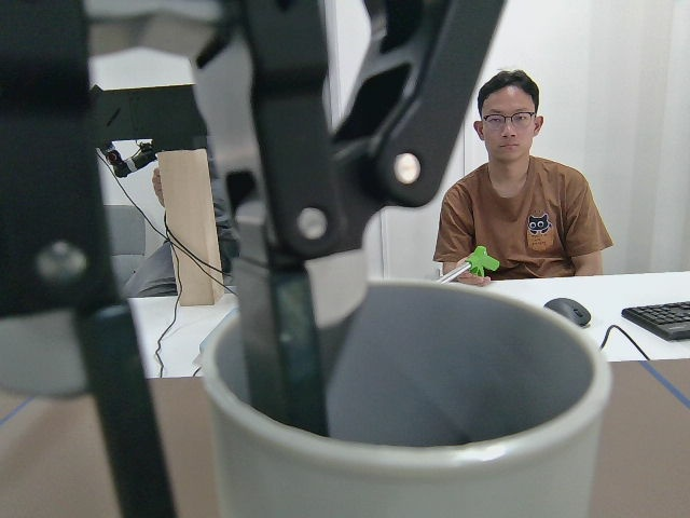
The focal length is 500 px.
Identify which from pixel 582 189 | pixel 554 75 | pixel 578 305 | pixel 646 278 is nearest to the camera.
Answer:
pixel 578 305

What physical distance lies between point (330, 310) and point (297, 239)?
0.018 metres

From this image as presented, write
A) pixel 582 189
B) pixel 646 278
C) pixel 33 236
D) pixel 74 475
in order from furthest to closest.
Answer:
pixel 582 189
pixel 646 278
pixel 74 475
pixel 33 236

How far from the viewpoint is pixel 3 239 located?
0.066m

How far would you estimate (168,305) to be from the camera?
4.294ft

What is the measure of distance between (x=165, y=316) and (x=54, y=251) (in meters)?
1.245

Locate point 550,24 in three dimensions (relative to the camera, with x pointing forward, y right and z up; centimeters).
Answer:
(231.4, 94.9, 108.4)

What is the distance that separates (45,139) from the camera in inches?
2.67

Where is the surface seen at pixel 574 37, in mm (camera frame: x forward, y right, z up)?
(2325, 1064, 1028)

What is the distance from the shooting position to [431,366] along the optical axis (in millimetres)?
148

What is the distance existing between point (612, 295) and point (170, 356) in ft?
3.306

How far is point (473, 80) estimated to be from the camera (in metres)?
0.101

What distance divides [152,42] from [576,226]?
1597mm

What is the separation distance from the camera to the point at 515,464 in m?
0.079

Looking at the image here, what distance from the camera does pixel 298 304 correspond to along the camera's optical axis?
95 mm

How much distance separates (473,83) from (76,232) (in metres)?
0.078

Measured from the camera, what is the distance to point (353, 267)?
0.096 m

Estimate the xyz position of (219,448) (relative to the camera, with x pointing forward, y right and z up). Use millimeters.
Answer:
(97, -25, -37)

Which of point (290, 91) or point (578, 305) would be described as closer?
point (290, 91)

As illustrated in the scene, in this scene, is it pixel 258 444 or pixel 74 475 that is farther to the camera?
pixel 74 475

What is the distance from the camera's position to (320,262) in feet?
0.300

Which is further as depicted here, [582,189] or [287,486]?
[582,189]

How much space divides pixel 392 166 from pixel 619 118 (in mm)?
2729
